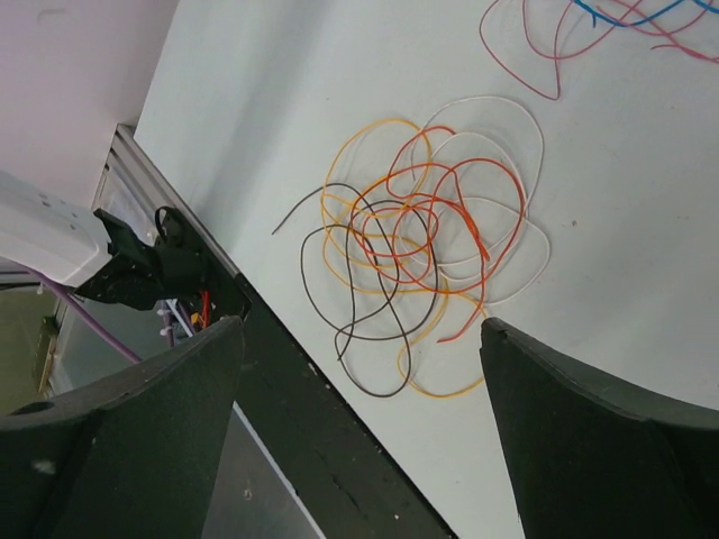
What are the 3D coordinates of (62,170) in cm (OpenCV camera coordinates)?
(-46.4, -15.7, 66.7)

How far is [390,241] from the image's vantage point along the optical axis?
386 millimetres

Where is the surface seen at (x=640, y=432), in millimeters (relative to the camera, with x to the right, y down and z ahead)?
(39, 23, 62)

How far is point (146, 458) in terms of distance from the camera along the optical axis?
0.270 feet

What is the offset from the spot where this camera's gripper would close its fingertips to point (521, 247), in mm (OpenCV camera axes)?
(116, -35, 170)

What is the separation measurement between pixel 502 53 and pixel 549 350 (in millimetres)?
290

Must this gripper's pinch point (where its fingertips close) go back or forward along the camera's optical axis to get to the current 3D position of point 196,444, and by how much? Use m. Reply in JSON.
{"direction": "back", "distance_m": 0.043}

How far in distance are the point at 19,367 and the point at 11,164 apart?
0.50 meters

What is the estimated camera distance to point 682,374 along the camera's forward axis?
264 millimetres

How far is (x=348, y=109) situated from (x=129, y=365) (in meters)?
0.52

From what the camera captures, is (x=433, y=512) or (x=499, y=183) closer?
(x=499, y=183)

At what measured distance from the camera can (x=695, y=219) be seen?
0.26 m

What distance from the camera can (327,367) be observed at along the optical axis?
0.43m

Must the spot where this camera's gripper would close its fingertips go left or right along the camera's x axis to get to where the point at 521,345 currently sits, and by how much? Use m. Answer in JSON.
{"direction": "right", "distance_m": 0.041}

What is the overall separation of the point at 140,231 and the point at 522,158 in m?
0.54

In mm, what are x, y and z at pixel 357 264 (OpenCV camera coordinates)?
(-6, -7, 408)

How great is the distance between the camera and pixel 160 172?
61.2 cm

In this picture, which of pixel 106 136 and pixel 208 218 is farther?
pixel 106 136

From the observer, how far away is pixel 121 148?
26.52 inches

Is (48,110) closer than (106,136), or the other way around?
(48,110)

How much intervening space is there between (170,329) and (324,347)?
27.0cm

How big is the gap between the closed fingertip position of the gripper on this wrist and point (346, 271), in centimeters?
26.7

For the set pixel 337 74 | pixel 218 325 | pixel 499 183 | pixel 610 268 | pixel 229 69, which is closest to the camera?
pixel 218 325

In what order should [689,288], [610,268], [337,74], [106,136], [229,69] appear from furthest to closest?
[106,136] > [229,69] > [337,74] > [610,268] > [689,288]

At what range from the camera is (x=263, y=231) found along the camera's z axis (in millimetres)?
484

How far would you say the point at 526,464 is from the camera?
0.11 m

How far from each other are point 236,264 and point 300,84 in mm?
212
